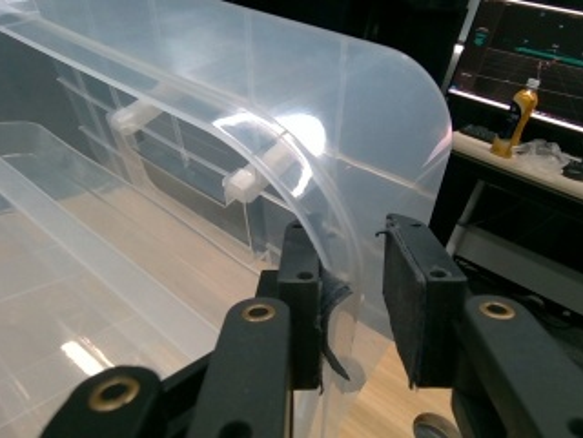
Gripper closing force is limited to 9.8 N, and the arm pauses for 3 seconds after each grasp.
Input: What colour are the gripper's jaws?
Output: Black
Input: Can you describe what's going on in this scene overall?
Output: A two-jawed gripper is positioned around the edge of a large see-through plastic container. Behind it on the right, a bottle and some crumpled clear plastic sit on a surface in front of a lit screen.
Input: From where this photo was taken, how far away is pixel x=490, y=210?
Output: 1667 millimetres
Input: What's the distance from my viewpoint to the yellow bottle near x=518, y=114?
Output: 1076 millimetres
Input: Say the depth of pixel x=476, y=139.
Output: 1269 millimetres
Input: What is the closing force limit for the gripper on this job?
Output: The gripper's closing force is limited to 9.8 N.
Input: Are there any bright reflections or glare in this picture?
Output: Yes, glare on the clear plastic
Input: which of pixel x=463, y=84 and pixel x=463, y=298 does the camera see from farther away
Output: Pixel x=463, y=84
